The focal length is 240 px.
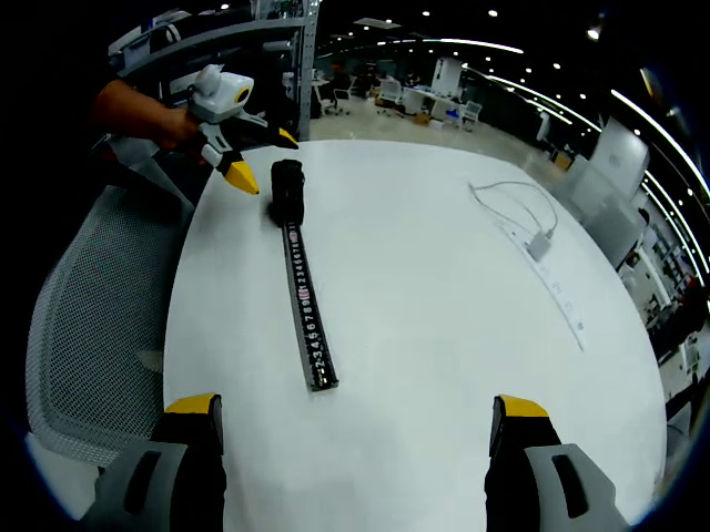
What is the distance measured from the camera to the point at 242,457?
0.145 metres

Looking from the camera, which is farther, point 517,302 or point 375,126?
point 375,126

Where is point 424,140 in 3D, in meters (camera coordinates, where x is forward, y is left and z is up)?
(2.708, -0.912, 1.961)

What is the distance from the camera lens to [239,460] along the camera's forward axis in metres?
0.143

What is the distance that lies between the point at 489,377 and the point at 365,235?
0.817 feet

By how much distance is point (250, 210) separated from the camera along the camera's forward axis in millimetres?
346

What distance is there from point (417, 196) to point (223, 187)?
38.7 cm

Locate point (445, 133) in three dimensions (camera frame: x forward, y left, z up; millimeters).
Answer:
(3168, -1467, 2508)

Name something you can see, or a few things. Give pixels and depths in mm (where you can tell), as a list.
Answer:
- case (286, 184): 286 mm
- grey mesh chair (89, 334)

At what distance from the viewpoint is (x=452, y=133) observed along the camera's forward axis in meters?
3.232

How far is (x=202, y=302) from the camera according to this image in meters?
0.235

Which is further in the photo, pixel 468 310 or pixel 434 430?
pixel 468 310

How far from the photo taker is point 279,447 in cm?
15.9

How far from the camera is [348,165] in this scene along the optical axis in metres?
0.475

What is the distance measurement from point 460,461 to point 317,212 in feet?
1.242

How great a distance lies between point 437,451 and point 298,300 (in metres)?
0.206

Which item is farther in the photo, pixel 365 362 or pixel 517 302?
pixel 517 302

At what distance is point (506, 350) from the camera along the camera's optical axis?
24.1 cm
